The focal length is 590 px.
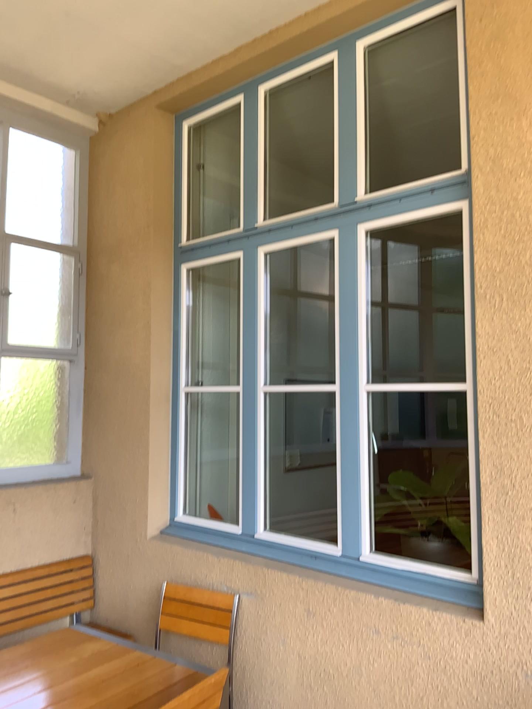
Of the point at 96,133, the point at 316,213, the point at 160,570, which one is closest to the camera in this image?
the point at 316,213

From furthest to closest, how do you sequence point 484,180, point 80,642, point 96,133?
point 96,133, point 80,642, point 484,180

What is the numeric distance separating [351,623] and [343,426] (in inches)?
32.2

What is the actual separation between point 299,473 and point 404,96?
2.76 meters

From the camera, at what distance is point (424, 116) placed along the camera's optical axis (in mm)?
3701

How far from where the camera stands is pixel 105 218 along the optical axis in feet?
12.5

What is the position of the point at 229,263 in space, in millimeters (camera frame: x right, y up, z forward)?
(-222, 533, 3768)

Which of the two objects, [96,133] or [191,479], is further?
[96,133]

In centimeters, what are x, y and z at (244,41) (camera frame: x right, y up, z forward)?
(-11, 156, 303)

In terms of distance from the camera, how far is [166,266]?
3.42 m

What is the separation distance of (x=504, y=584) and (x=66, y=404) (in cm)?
284

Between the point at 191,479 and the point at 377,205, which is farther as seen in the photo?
the point at 191,479

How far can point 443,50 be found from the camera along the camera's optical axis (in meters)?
3.04

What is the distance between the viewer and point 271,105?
3674mm

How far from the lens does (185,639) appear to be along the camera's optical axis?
3.03 metres

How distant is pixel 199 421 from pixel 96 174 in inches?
69.7

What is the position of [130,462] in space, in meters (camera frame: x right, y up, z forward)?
(-0.79, -0.68, 3.49)

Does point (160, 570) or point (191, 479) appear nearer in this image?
point (160, 570)

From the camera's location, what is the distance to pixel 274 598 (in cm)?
272

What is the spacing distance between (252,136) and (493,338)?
1894 mm

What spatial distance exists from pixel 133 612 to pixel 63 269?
2.26 m

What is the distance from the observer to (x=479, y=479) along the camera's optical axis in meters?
2.11

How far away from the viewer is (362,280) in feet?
8.92
